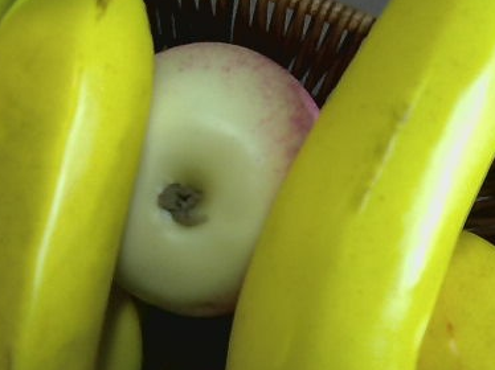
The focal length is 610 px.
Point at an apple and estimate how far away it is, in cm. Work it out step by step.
Pixel: (230, 120)
Edge pixels: (194, 315), (243, 47)
Span in pixels = √((243 − 194)² + (315 − 47)²) = 272 px
Physical span ≈ 7.6 cm
Depth = focal length × physical span / span in pixels = 610 × 7.6 / 272 = 17.0 cm
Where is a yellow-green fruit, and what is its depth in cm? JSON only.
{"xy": [4, 309], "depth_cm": 12.5}
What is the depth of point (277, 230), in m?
0.139
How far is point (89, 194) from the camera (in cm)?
13.3
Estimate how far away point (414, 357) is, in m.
0.133
